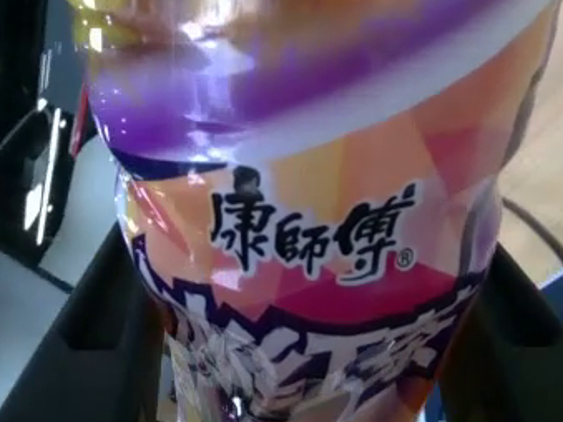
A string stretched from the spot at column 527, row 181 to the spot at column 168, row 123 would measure 34 cm.
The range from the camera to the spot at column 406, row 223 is 7 cm.
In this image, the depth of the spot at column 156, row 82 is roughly 6 cm.
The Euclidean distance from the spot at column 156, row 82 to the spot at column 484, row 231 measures 5 cm.
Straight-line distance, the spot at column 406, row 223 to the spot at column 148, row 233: 3 cm.
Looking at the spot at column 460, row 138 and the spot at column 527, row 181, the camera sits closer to the spot at column 460, row 138.
